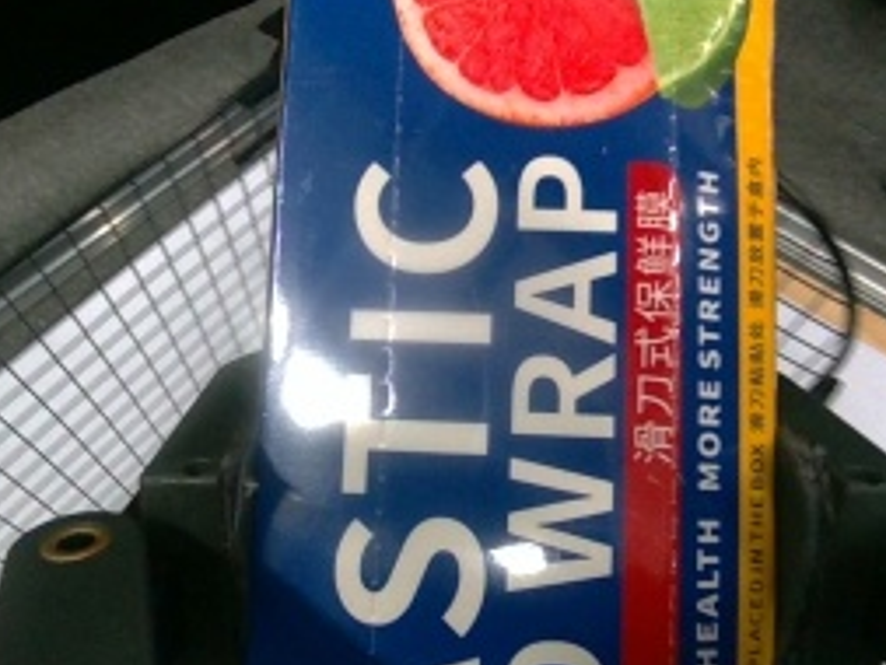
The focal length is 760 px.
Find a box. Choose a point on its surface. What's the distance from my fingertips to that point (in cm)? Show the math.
Where the fingertips would meet: at (475, 414), depth ≈ 11.2 cm
Box: at (513, 523), depth ≈ 6.5 cm
Forward = object depth - fingertip depth = 6.5 - 11.2 = -4.7 cm
Right of the fingertips ≈ -0.1 cm
Down from the fingertips ≈ 0.6 cm
Distance = sqrt(forward^2 + right^2 + down^2) = sqrt((-4.7)^2 + (-0.1)^2 + 0.6^2) = 4.7 cm
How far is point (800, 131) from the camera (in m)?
1.322
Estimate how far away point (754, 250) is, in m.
0.067
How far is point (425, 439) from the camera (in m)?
0.065
